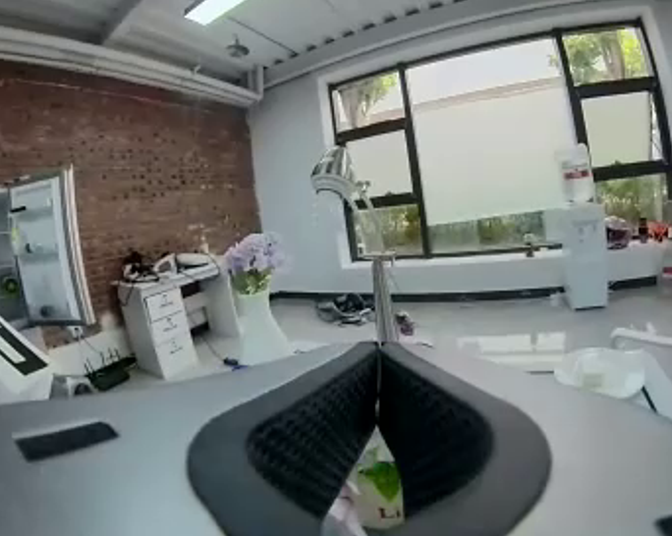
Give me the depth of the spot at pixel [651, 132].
Its depth is about 1.636m.
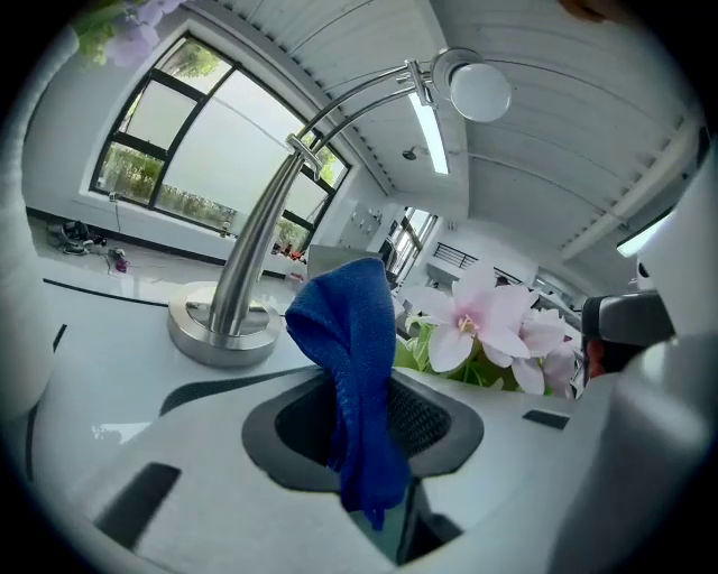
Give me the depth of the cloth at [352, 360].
Its depth is about 0.082m.
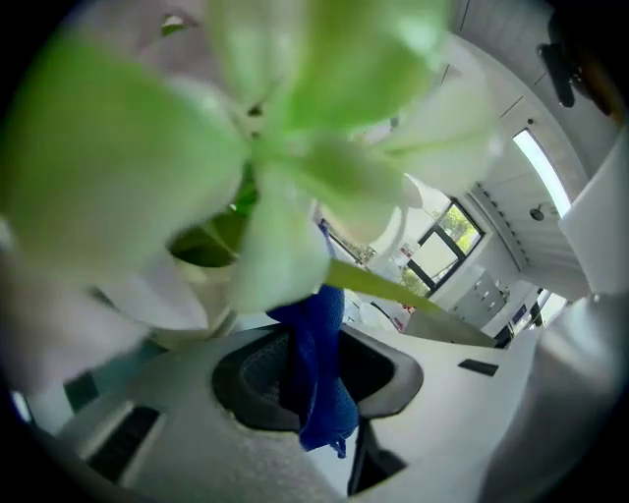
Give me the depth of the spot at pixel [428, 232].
Its depth is about 2.318m.
